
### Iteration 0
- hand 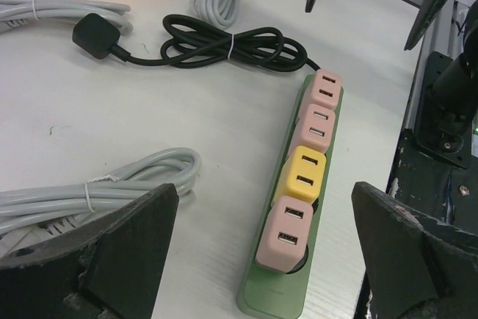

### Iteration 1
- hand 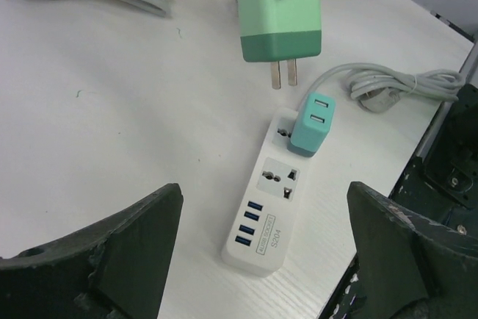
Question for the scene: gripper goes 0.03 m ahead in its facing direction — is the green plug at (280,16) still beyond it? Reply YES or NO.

YES.


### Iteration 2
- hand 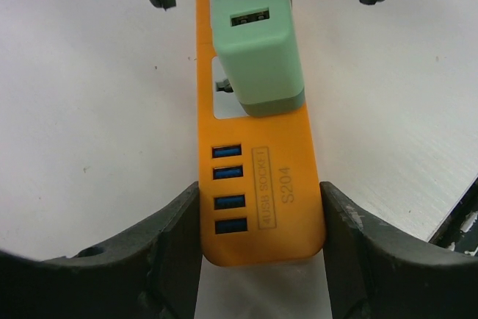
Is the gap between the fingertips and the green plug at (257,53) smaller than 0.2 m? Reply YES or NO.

YES.

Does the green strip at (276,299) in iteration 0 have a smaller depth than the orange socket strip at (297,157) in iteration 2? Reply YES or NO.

NO.

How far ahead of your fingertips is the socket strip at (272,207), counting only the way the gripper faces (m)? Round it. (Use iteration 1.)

0.05

